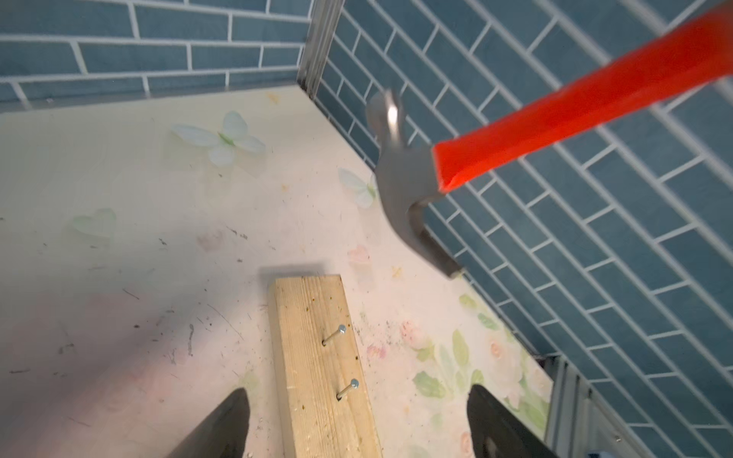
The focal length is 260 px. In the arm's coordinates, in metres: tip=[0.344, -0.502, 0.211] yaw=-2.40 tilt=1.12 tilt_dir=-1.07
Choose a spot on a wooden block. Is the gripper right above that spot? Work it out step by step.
Wooden block: pixel (326, 426)
Spot straight below the gripper: (266, 416)
Offset right in the image ≈ 0.051 m
Offset up in the image ≈ -0.008 m
Image right, in the arm's axes = (cos(yaw), sin(yaw)) = (cos(-2.40), sin(-2.40)) = (-0.737, -0.675)
Image up, in the arm's axes = (-sin(yaw), cos(yaw)) = (0.675, -0.737)
Move = offset right × image right + offset up × image up = 0.051 × (-0.737, -0.675) + (-0.008) × (0.675, -0.737) = (-0.043, -0.029) m
Target = tip + move = (0.344, -0.502) + (-0.043, -0.029) = (0.301, -0.531) m
Distance to move = √((-0.043)² + (-0.029)²) = 0.052 m
Lined up (within 0.02 m)? 0.052 ≥ 0.02, so no
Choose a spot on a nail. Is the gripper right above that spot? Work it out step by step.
Nail: pixel (342, 328)
Spot straight below the gripper: (266, 416)
Offset right in the image ≈ 0.057 m
Offset up in the image ≈ 0.074 m
Image right, in the arm's axes = (cos(yaw), sin(yaw)) = (cos(-2.40), sin(-2.40)) = (-0.737, -0.675)
Image up, in the arm's axes = (-sin(yaw), cos(yaw)) = (0.675, -0.737)
Move = offset right × image right + offset up × image up = 0.057 × (-0.737, -0.675) + 0.074 × (0.675, -0.737) = (0.008, -0.093) m
Target = tip + move = (0.344, -0.502) + (0.008, -0.093) = (0.352, -0.595) m
Distance to move = √(0.008² + (-0.093)²) = 0.093 m
Lined up (within 0.02 m)? 0.093 ≥ 0.02, so no
